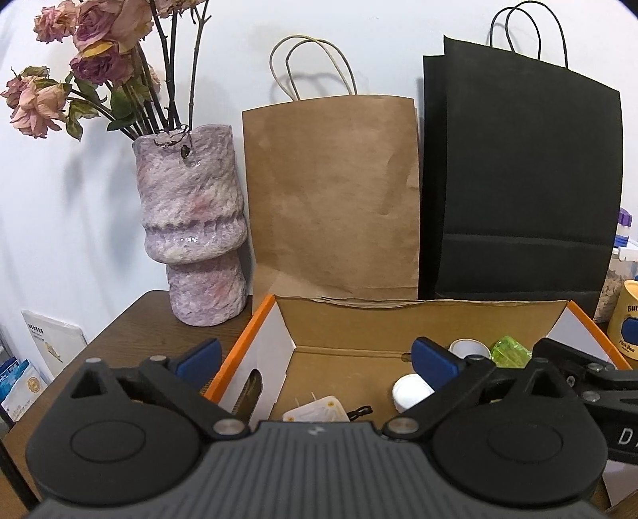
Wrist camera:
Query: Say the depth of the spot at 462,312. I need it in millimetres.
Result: About 268 millimetres.
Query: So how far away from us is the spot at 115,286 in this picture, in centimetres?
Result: About 51.6 centimetres.
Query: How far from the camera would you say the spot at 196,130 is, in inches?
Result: I'd estimate 10.6 inches.
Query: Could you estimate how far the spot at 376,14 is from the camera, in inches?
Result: Somewhere near 11.0 inches.
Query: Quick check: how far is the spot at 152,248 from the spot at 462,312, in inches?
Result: About 13.7 inches.
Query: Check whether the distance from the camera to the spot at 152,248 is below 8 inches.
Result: No.
